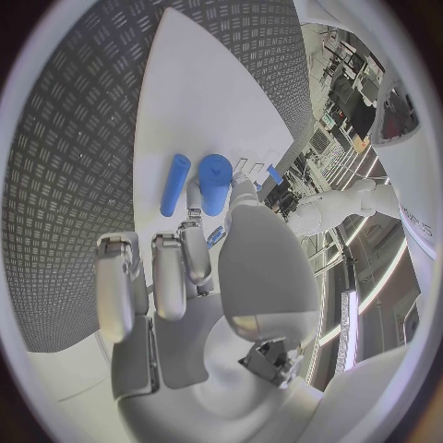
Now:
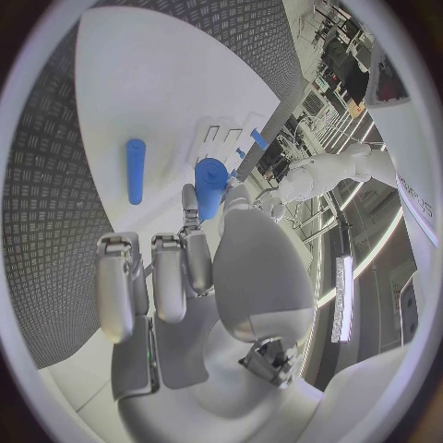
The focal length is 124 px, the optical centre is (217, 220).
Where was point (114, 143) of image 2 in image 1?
[161, 152]
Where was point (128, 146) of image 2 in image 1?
[175, 159]
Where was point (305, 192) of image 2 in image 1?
[314, 227]
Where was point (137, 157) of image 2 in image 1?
[183, 171]
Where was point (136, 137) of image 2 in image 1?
[180, 153]
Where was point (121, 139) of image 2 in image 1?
[168, 150]
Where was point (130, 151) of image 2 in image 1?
[177, 164]
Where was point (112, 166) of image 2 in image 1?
[153, 173]
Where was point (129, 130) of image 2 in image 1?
[177, 144]
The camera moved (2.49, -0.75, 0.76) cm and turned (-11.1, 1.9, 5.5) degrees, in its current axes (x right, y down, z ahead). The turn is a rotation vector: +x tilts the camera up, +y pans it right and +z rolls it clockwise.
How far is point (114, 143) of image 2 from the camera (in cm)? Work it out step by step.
Match in image 1: (161, 152)
Lens distortion: too large to triangulate
Estimated depth: about 6.5 cm
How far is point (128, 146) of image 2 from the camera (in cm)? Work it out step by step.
Match in image 1: (175, 159)
Lens distortion: too large to triangulate
Estimated depth: about 7.1 cm
